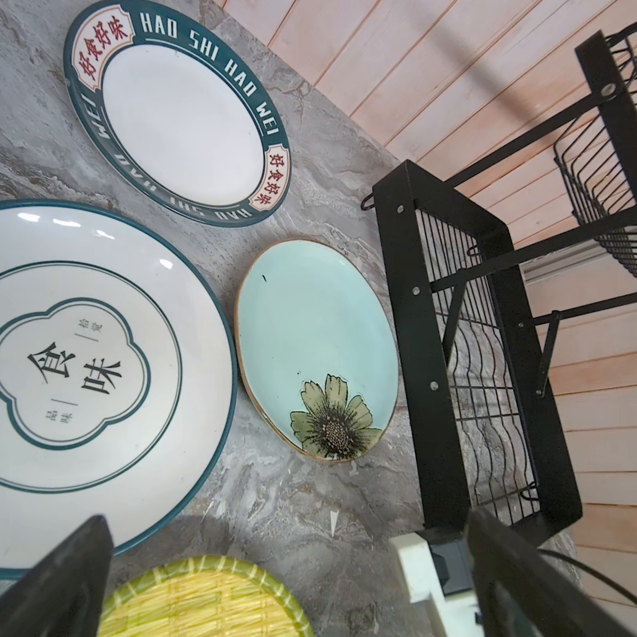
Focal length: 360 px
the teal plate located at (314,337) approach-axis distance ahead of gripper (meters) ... 0.247
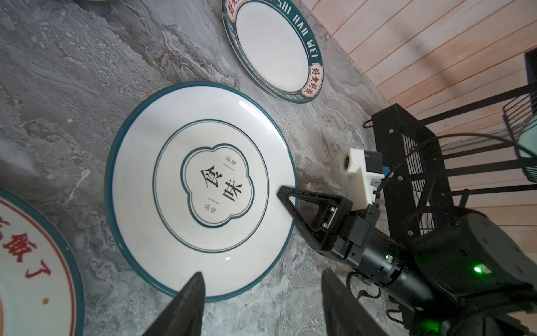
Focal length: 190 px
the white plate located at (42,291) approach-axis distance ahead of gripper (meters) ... 0.018
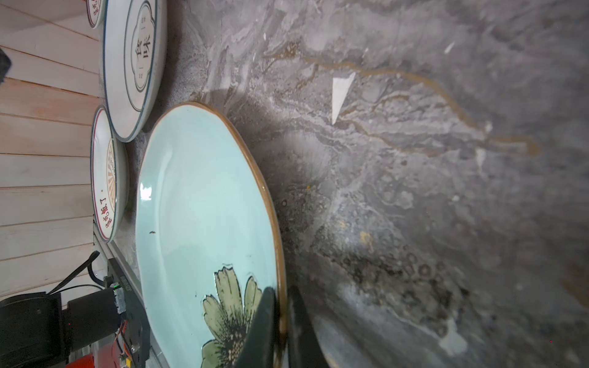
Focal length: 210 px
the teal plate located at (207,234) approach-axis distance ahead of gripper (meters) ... 0.059
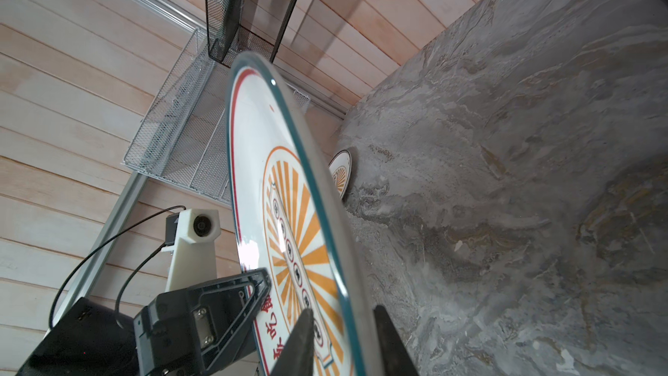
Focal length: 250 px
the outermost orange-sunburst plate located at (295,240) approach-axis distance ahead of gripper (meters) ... 0.051
